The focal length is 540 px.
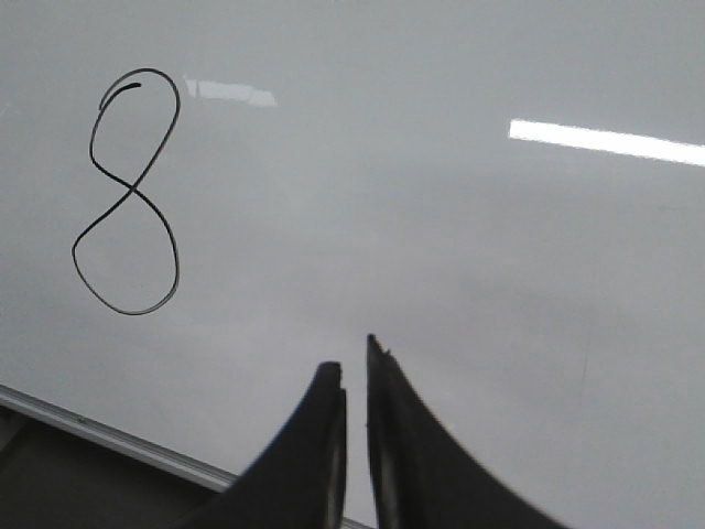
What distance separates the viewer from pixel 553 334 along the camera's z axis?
0.29 m

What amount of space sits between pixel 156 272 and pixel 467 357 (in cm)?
22.7

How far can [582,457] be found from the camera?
0.29 m

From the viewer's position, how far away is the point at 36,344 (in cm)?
44.1

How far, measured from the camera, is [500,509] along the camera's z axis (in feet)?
0.21

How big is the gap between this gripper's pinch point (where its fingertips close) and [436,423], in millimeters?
34

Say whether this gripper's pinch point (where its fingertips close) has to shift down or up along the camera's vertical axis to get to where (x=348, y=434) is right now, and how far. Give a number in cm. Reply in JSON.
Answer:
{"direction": "down", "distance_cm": 8.4}

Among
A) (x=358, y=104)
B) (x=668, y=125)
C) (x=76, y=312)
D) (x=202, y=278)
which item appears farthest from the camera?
(x=76, y=312)

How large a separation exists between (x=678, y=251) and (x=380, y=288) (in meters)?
0.16

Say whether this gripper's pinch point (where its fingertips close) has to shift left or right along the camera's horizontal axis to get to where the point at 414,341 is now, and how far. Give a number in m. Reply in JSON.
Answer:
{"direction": "right", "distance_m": 0.034}

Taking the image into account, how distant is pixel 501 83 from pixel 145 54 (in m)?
0.24

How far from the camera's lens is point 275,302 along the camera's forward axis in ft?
1.16

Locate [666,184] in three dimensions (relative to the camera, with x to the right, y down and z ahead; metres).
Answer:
(0.155, -0.034, 0.271)

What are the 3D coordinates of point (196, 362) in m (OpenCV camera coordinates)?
(-0.114, 0.078, 0.385)

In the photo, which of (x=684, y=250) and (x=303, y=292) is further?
(x=303, y=292)

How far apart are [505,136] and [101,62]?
0.937 ft

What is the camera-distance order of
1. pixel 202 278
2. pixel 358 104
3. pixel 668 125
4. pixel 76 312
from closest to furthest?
1. pixel 668 125
2. pixel 358 104
3. pixel 202 278
4. pixel 76 312

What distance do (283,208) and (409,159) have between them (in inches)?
3.47

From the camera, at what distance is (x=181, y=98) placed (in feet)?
1.20

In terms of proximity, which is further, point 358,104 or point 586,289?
point 358,104

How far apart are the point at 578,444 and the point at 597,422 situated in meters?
0.02

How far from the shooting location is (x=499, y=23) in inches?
11.53

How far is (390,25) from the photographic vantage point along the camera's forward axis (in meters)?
0.31

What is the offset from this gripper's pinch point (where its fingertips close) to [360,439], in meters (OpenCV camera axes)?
(0.002, 0.086, 0.226)

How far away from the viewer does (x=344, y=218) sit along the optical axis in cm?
33.1

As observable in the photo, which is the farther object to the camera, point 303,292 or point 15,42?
point 15,42

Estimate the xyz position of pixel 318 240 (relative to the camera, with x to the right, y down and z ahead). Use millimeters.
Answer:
(-24, -8, 338)
